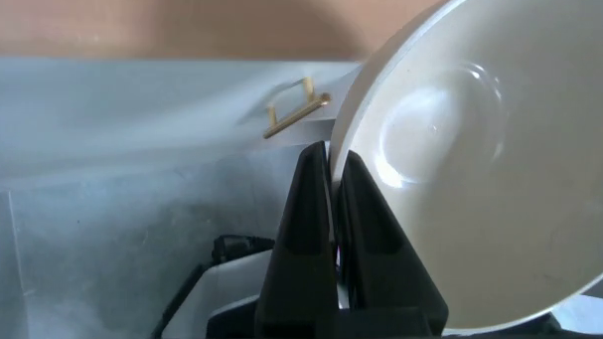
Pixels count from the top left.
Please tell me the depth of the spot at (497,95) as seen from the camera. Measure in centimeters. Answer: It's roughly 16.7 cm from the lens.
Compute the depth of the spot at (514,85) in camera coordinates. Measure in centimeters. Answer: The spot at (514,85) sits about 16.3 cm away.
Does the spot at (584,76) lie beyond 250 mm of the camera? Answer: no
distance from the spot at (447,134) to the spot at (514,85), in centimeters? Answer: It's about 4.0 cm.
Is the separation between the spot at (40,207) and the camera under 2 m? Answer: yes
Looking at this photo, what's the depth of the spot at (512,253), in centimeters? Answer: Somewhere near 17.1 cm.
